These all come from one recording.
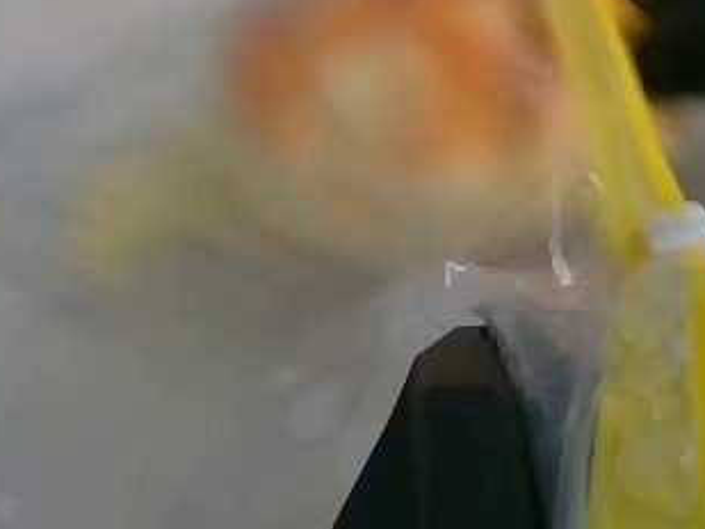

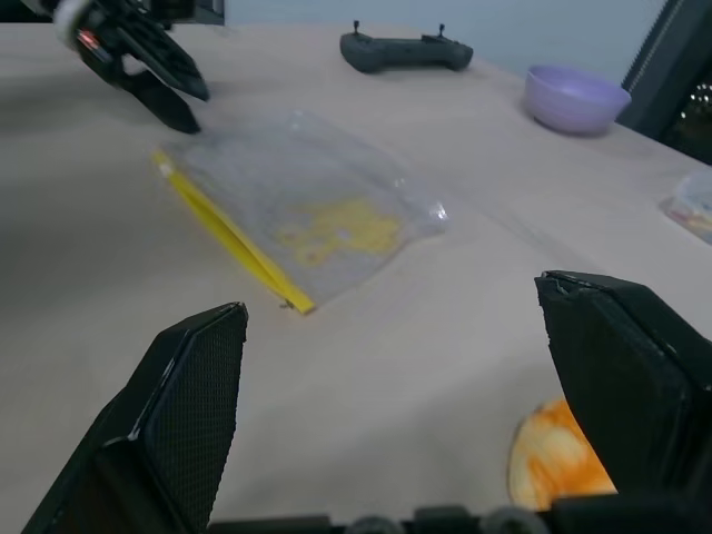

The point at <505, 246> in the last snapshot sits 34.0 cm from the camera.
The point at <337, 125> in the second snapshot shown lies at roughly 45.7 cm from the camera.
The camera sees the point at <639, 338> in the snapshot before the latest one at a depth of 7.1 cm.
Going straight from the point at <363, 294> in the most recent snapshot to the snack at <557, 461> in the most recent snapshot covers 14.0 cm.
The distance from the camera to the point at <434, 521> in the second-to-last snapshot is 6.5 cm.
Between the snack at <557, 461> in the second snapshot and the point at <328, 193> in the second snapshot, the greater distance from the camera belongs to the point at <328, 193> in the second snapshot.
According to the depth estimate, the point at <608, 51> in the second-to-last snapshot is 11.9 cm from the camera.
